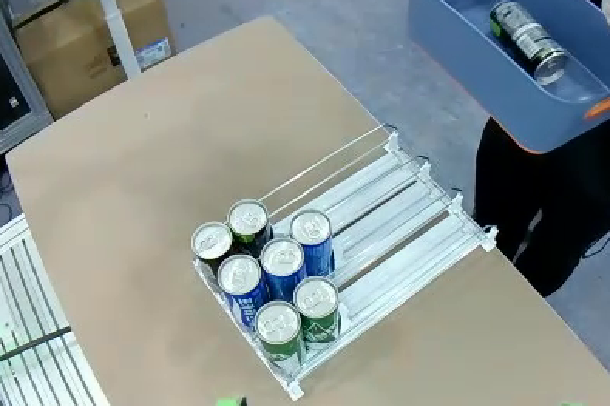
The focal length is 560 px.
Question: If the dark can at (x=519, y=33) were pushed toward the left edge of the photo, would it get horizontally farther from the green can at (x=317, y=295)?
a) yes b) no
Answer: b

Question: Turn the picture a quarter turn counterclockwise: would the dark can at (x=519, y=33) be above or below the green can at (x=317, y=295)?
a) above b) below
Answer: a

